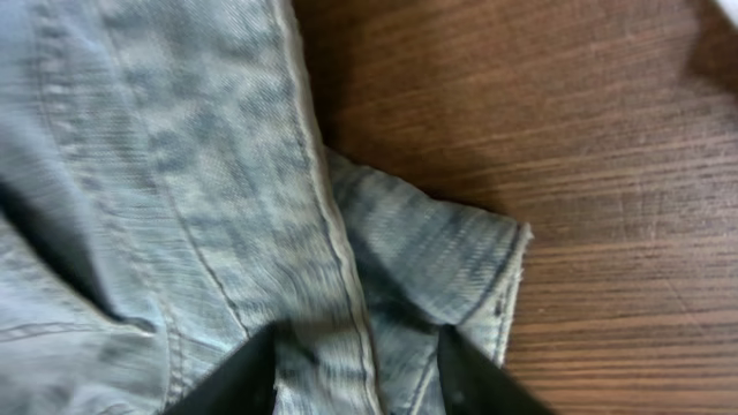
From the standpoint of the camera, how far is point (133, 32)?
0.282 feet

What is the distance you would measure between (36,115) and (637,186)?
0.16 metres

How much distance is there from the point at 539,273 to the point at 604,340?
31 mm

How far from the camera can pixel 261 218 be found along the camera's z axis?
96 mm

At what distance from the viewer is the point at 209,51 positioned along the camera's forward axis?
83 mm

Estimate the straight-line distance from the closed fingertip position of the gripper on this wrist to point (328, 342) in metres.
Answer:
0.01

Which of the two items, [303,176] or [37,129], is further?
[37,129]

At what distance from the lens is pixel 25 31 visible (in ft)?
0.33

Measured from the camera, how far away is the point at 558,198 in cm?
9.4

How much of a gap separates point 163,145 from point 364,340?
2.90 inches

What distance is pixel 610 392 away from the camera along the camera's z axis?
0.12 metres

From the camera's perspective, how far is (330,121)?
99mm

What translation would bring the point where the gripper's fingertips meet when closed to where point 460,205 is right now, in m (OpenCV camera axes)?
(0.025, -0.035, 0.003)

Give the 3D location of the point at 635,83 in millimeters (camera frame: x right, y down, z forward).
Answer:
(57, -26, 79)

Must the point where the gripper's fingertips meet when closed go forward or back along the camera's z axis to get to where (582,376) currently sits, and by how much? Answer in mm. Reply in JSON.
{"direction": "forward", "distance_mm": 23}

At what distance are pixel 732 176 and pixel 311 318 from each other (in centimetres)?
10.4

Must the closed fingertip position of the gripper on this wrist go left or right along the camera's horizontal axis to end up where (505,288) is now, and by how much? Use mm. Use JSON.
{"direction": "right", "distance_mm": 36}

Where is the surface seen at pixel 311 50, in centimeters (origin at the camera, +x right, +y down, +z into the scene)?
(-1.3, -3.8, 9.2)

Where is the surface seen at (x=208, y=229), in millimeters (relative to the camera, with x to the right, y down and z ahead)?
(-44, 7, 104)

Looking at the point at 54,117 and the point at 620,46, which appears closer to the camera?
the point at 620,46

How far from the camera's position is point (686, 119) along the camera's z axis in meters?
0.08

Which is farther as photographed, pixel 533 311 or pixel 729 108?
pixel 533 311

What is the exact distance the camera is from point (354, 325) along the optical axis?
9.8 centimetres

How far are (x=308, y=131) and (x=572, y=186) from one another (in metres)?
0.07

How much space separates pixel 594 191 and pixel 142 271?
13.7cm
